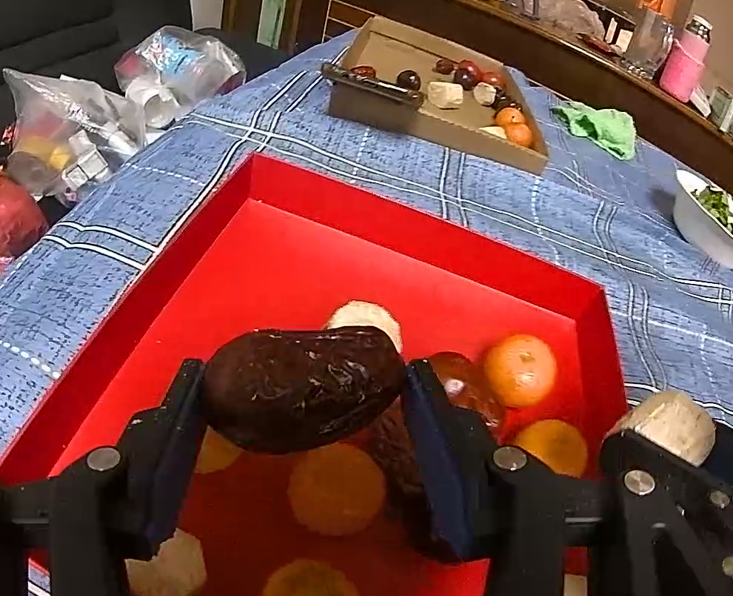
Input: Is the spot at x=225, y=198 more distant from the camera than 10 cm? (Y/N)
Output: Y.
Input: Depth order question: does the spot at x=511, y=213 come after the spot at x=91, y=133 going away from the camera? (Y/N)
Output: N.
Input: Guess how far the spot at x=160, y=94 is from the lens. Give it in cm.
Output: 74.5
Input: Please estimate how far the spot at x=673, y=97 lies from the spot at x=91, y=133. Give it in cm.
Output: 111.0
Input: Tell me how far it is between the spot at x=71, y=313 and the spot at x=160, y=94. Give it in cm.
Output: 74.5
